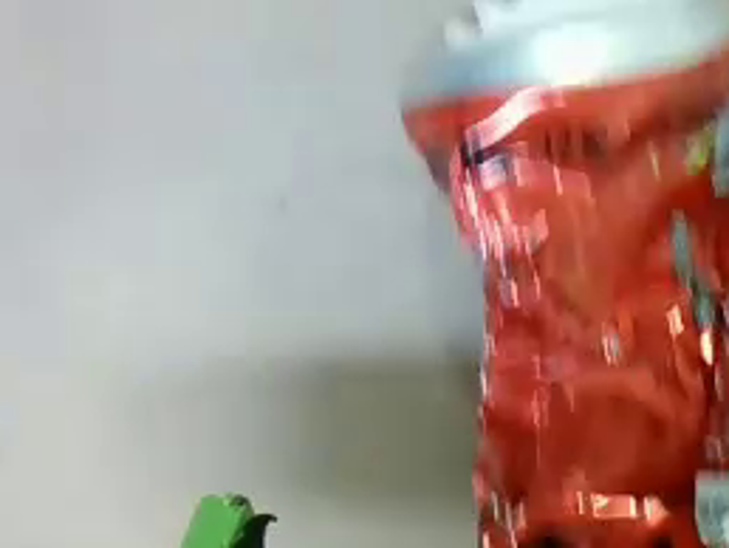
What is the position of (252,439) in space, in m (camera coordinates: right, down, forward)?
(-0.022, 0.032, 0.196)

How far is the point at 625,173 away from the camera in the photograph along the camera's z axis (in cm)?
13.2

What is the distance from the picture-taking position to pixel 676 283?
0.138m

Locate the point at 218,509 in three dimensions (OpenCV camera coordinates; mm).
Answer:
(-20, 31, 134)

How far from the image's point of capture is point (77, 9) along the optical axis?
7.10 inches

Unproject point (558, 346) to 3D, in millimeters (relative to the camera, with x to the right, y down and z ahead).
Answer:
(27, 10, 141)

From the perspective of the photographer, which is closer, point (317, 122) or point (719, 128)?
point (719, 128)

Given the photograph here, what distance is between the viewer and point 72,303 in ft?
0.641

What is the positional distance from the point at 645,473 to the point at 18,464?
5.17 inches

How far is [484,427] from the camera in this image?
0.152 meters

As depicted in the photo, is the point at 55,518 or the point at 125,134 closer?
the point at 125,134

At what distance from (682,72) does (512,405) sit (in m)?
0.053

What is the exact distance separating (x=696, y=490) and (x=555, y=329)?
33 mm

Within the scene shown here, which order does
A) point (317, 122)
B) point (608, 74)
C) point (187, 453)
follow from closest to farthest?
1. point (608, 74)
2. point (317, 122)
3. point (187, 453)

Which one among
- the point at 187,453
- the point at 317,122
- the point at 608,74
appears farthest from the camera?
the point at 187,453

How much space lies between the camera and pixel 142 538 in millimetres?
206

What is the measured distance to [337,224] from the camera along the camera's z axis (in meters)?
0.182

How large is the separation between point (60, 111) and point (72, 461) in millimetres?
71

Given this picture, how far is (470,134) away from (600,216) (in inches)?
0.81

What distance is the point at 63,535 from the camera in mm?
210

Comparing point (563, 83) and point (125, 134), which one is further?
point (125, 134)

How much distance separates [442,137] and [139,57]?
0.070 m

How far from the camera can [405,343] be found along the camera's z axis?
0.186 m
